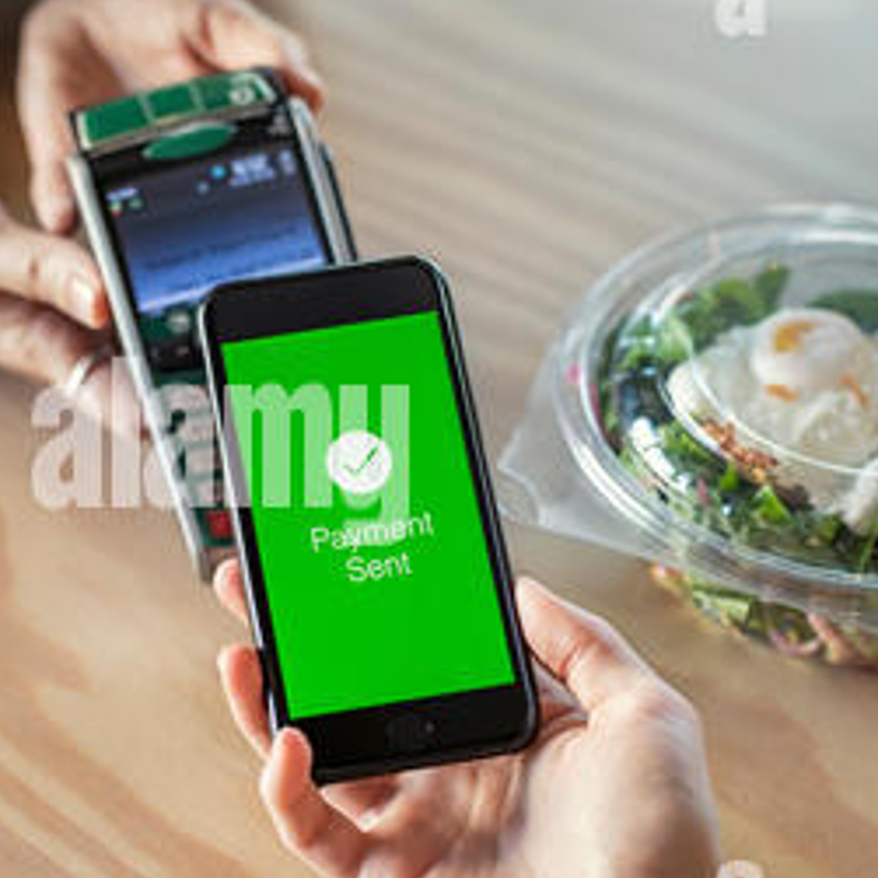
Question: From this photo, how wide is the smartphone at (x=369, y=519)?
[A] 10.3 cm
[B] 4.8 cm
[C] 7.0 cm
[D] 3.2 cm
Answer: C

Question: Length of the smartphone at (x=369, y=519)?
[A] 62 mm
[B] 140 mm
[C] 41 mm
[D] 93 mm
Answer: B

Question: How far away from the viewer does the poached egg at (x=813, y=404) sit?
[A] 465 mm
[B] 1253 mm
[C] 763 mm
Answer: C

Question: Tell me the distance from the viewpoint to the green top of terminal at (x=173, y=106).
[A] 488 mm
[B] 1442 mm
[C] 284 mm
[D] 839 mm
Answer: D

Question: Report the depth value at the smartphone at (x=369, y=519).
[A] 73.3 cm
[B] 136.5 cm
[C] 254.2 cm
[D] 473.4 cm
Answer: A

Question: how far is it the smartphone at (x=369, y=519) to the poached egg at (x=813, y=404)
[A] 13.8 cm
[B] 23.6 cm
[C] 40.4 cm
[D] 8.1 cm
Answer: A

